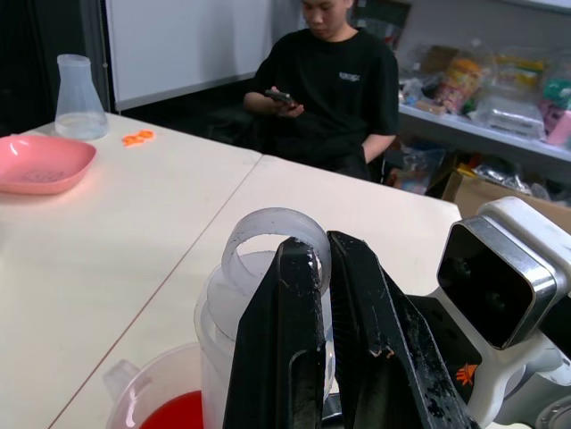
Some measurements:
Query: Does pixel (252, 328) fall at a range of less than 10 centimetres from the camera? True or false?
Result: True
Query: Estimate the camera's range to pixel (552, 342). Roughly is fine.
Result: 13 centimetres
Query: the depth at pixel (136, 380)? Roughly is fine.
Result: 19 centimetres
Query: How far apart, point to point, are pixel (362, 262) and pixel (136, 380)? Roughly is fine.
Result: 17 centimetres
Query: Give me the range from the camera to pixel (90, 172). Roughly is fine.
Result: 54 centimetres
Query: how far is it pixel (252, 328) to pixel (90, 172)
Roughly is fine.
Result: 56 centimetres
